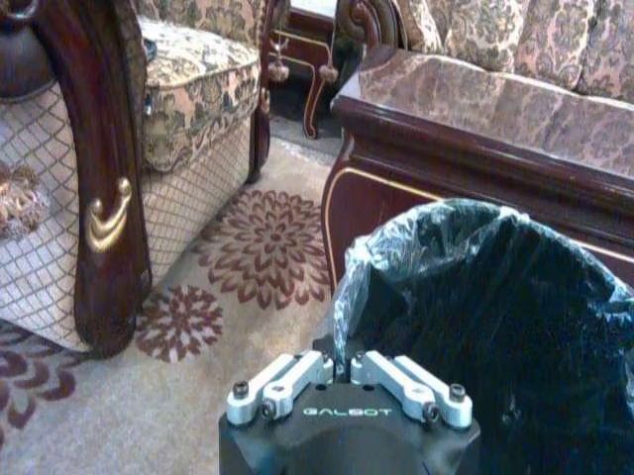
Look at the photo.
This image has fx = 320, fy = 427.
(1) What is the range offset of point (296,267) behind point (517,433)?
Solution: 32.2 inches
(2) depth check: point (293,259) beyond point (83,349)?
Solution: Yep
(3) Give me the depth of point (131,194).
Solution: 25.7 inches
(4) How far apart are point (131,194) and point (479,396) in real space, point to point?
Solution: 26.6 inches
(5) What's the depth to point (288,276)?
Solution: 40.6 inches
